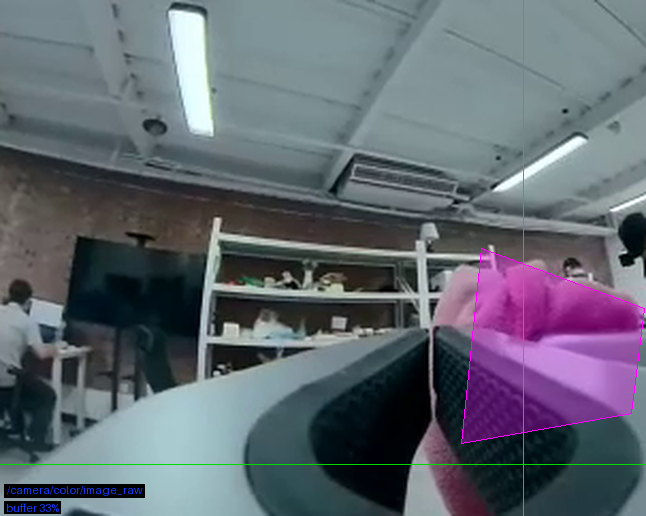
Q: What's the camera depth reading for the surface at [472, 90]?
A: about 2.27 m
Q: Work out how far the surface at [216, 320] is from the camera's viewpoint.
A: about 3.50 m
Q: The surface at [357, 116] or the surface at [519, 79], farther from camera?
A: the surface at [357, 116]
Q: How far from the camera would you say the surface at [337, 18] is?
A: about 1.79 m
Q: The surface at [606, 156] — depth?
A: about 2.87 m
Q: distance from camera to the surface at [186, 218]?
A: about 3.81 m
